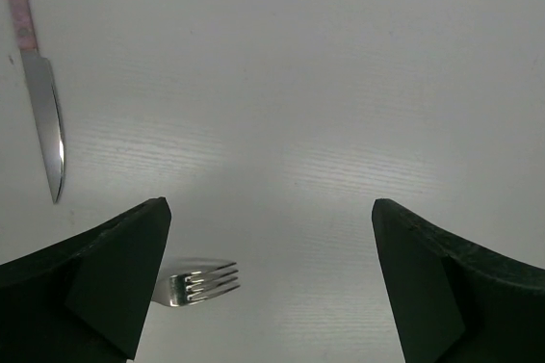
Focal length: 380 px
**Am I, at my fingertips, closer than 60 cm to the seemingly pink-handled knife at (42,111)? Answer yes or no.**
yes

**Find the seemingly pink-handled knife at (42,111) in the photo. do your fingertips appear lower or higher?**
lower

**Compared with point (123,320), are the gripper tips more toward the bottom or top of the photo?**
top

